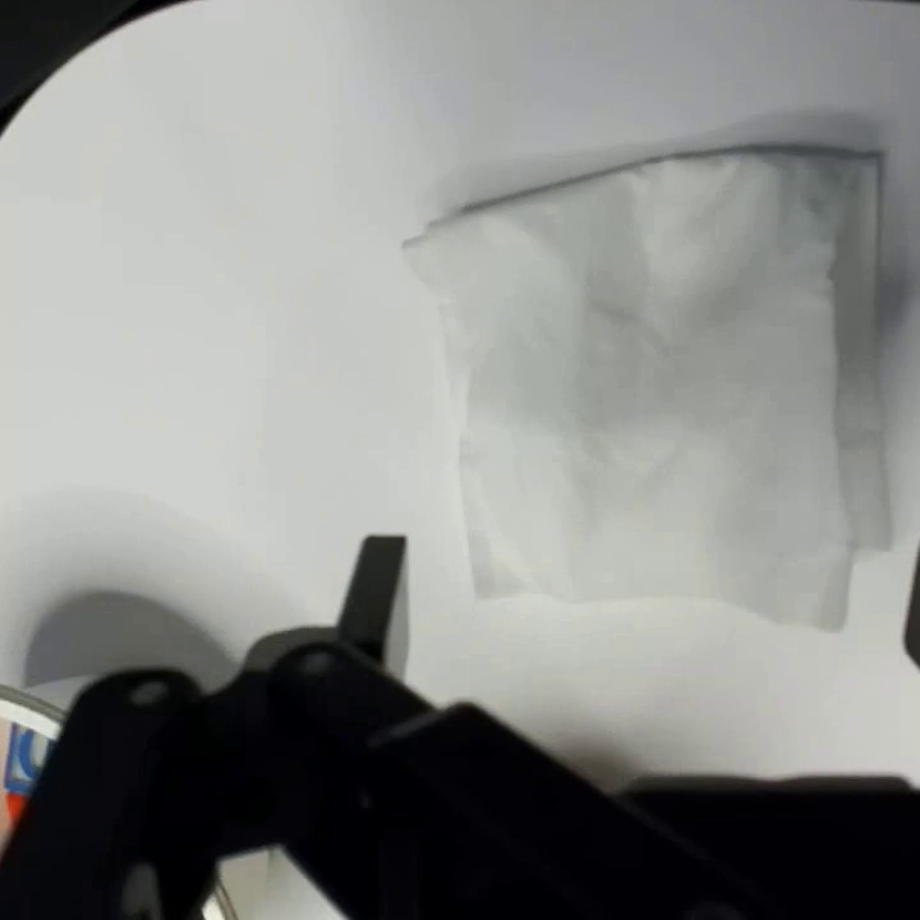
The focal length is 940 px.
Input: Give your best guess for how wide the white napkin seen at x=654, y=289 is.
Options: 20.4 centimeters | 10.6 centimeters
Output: 10.6 centimeters
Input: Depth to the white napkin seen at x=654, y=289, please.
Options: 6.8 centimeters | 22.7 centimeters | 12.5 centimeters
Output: 22.7 centimeters
